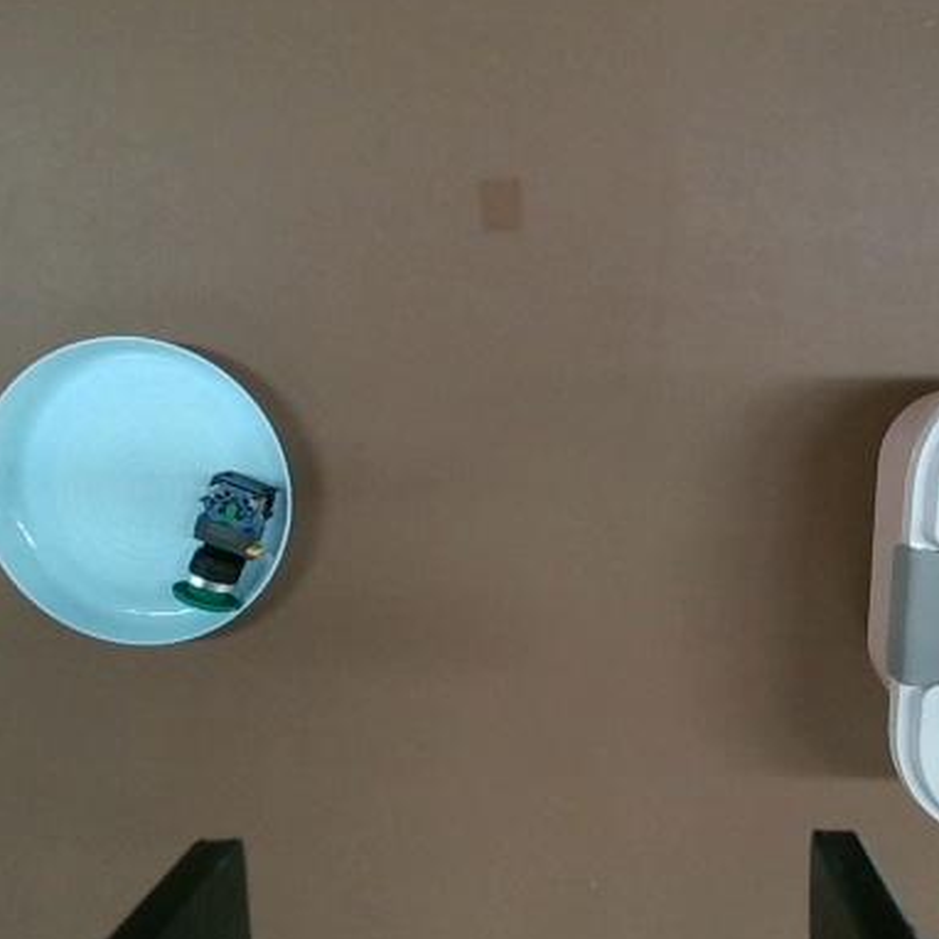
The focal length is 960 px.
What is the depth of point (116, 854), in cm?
62.0
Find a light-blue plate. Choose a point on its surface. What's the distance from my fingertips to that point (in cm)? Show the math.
Where the fingertips would meet: pixel (535, 852), depth ~ 16.4 cm
Light-blue plate: pixel (99, 455), depth ~ 57.3 cm
Ahead = object depth - fingertip depth = 57.3 - 16.4 = 40.9 cm
Right of the fingertips ~ -29.0 cm
Down from the fingertips ~ -8.4 cm
Straight-line distance = sqrt(ahead**2 + right**2 + down**2) = sqrt(40.9**2 + (-29.0)**2 + (-8.4)**2) = 50.8 cm
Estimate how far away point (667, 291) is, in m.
0.56
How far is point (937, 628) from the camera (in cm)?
44.3
